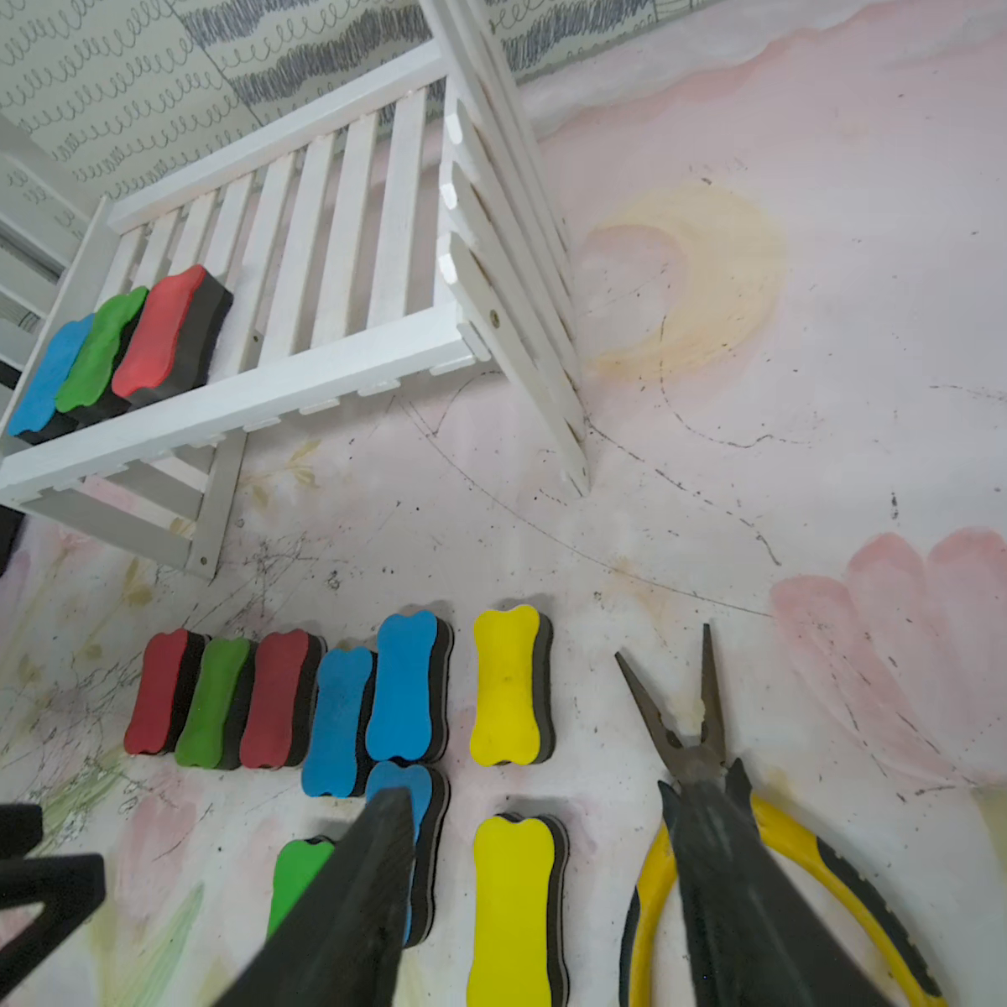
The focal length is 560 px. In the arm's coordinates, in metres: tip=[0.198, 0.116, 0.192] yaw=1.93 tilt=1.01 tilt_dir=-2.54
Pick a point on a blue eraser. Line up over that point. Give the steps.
Blue eraser: pixel (336, 760)
Spot straight below the gripper: (687, 822)
Offset right in the picture ≈ -0.175 m
Offset up in the picture ≈ 0.025 m
Picture right, in the arm's axes = (cos(yaw), sin(yaw)) = (cos(1.93), sin(1.93)) = (-0.352, 0.936)
Picture up, in the arm's axes = (-sin(yaw), cos(yaw)) = (-0.936, -0.352)
Move = offset right * picture right + offset up * picture up = -0.175 * (-0.352, 0.936) + 0.025 * (-0.936, -0.352) = (0.038, -0.173) m
Goal = tip + move = (0.198, 0.116) + (0.038, -0.173) = (0.236, -0.057) m
Distance to move = sqrt(0.038^2 + (-0.173)^2) = 0.177 m
Already lined up (within 0.02 m)? 0.177 >= 0.02, so no
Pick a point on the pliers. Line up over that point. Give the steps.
Pliers: pixel (834, 967)
Spot straight below the gripper: (687, 822)
Offset right in the picture ≈ 0.041 m
Offset up in the picture ≈ -0.013 m
Picture right, in the arm's axes = (cos(yaw), sin(yaw)) = (cos(1.93), sin(1.93)) = (-0.352, 0.936)
Picture up, in the arm's axes = (-sin(yaw), cos(yaw)) = (-0.936, -0.352)
Move = offset right * picture right + offset up * picture up = 0.041 * (-0.352, 0.936) + (-0.013) * (-0.936, -0.352) = (-0.002, 0.043) m
Goal = tip + move = (0.198, 0.116) + (-0.002, 0.043) = (0.196, 0.159) m
Distance to move = sqrt((-0.002)^2 + 0.043^2) = 0.043 m
Already lined up (within 0.02 m)? 0.043 >= 0.02, so no
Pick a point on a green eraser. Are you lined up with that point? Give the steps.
Green eraser: pixel (219, 711)
Spot straight below the gripper: (687, 822)
Offset right in the picture ≈ -0.266 m
Offset up in the picture ≈ 0.052 m
Picture right, in the arm's axes = (cos(yaw), sin(yaw)) = (cos(1.93), sin(1.93)) = (-0.352, 0.936)
Picture up, in the arm's axes = (-sin(yaw), cos(yaw)) = (-0.936, -0.352)
Move = offset right * picture right + offset up * picture up = -0.266 * (-0.352, 0.936) + 0.052 * (-0.936, -0.352) = (0.045, -0.267) m
Goal = tip + move = (0.198, 0.116) + (0.045, -0.267) = (0.243, -0.151) m
Distance to move = sqrt(0.045^2 + (-0.267)^2) = 0.271 m
Lined up (within 0.02 m)? 0.271 >= 0.02, so no
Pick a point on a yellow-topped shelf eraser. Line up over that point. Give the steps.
Yellow-topped shelf eraser: pixel (509, 634)
Spot straight below the gripper: (687, 822)
Offset right in the picture ≈ -0.077 m
Offset up in the picture ≈ 0.078 m
Picture right, in the arm's axes = (cos(yaw), sin(yaw)) = (cos(1.93), sin(1.93)) = (-0.352, 0.936)
Picture up, in the arm's axes = (-sin(yaw), cos(yaw)) = (-0.936, -0.352)
Move = offset right * picture right + offset up * picture up = -0.077 * (-0.352, 0.936) + 0.078 * (-0.936, -0.352) = (-0.046, -0.100) m
Goal = tip + move = (0.198, 0.116) + (-0.046, -0.100) = (0.152, 0.016) m
Distance to move = sqrt((-0.046)^2 + (-0.100)^2) = 0.110 m
Already lined up (within 0.02 m)? 0.110 >= 0.02, so no
